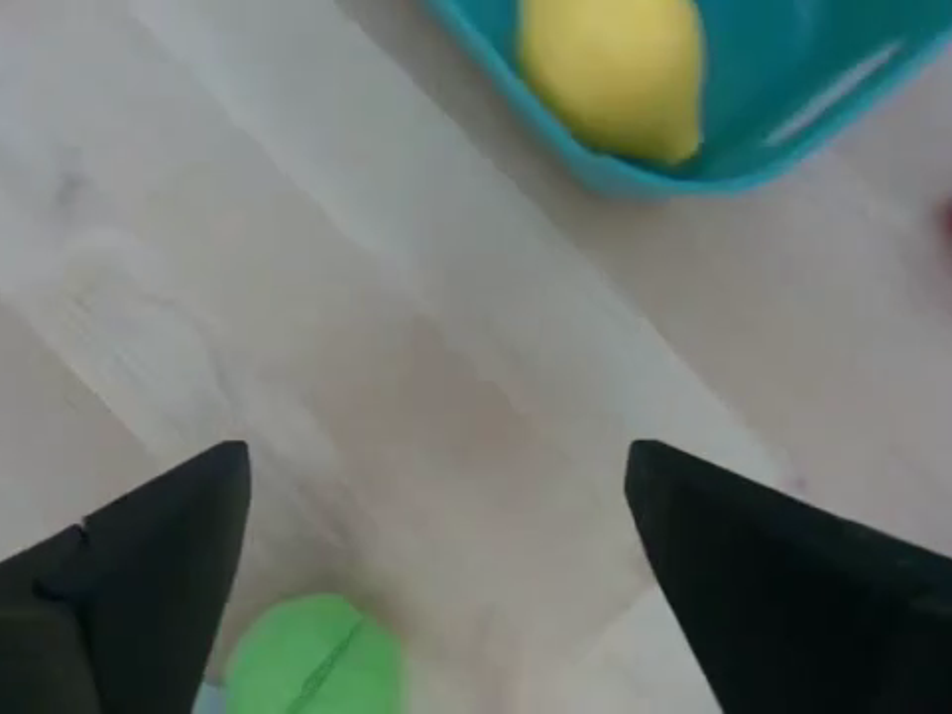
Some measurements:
the ball at x=312, y=655 left-right relation to gripper	left
gripper line to the ball at x=312, y=655, vertical (wrist cam) (metres)	0.081 down
the ball at x=312, y=655 depth (metres)	0.177
